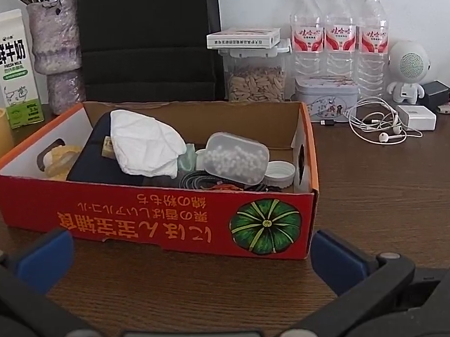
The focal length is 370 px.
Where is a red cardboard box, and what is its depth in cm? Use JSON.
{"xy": [215, 222], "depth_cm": 30.1}
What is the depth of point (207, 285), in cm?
28.8
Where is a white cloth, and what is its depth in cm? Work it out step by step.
Location: (147, 147)
Endpoints: (112, 140), (186, 149)
Span in pixels = √((186 − 112)² + (149 − 140)²) = 75 px
True span ≈ 8.0 cm
Distance = focal length × true span ÷ span in pixels = 370 × 8.0 ÷ 75 = 39.5 cm
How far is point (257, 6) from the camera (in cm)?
66.3
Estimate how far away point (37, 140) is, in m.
0.44
